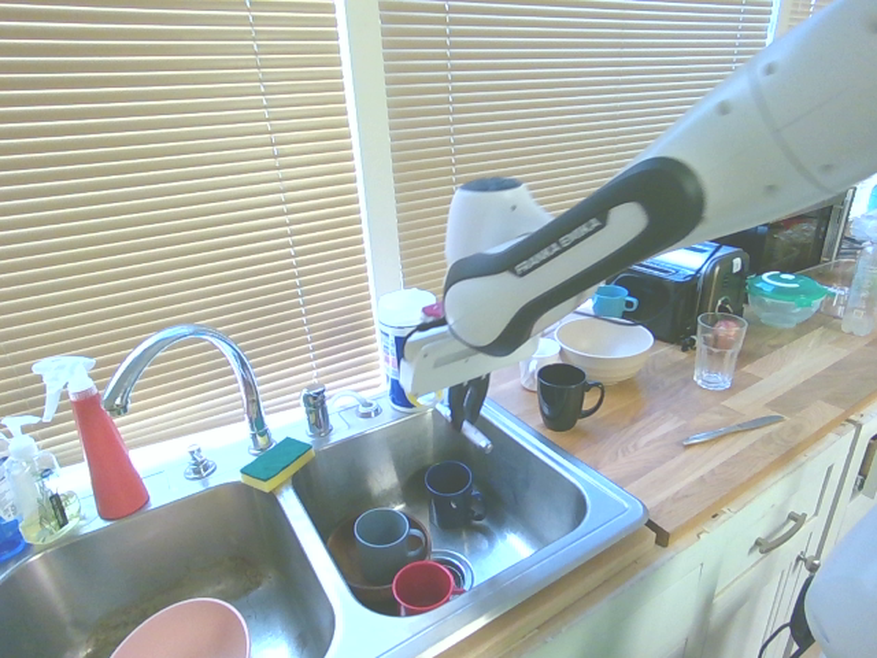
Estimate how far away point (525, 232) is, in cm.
57.0
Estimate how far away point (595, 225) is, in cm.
41.7
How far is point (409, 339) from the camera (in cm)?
64.4
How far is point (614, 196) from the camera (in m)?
0.41
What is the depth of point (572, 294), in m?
0.45
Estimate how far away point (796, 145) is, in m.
0.35
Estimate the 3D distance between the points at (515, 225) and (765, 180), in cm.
24.7
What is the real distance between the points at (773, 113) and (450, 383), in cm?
45.3
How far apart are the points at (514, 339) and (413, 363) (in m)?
0.18
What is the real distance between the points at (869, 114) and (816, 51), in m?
0.05
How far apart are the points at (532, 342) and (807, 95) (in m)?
0.45
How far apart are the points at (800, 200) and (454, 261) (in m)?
0.33
